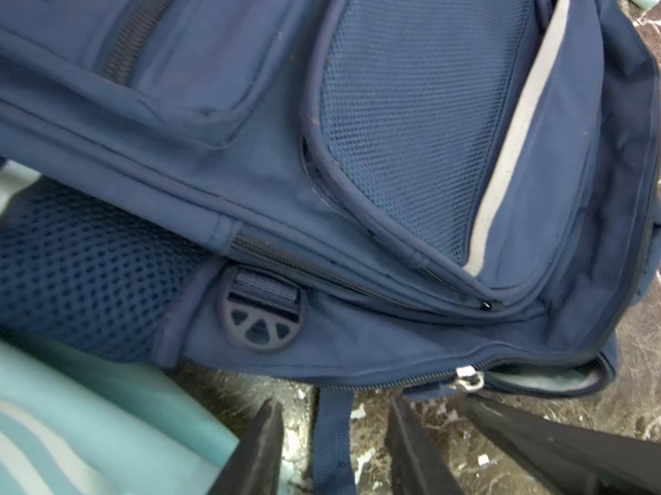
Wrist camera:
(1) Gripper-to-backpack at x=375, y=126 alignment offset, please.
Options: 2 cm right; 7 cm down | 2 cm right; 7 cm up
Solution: 2 cm right; 7 cm up
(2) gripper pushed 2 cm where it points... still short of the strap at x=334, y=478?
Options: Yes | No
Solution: Yes
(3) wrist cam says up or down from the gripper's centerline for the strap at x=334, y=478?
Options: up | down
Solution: down
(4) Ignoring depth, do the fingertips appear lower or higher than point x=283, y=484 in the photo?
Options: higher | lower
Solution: higher
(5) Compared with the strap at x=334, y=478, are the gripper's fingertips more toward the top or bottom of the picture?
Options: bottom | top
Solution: top
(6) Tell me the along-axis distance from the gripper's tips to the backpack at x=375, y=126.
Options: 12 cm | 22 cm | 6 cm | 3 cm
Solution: 6 cm
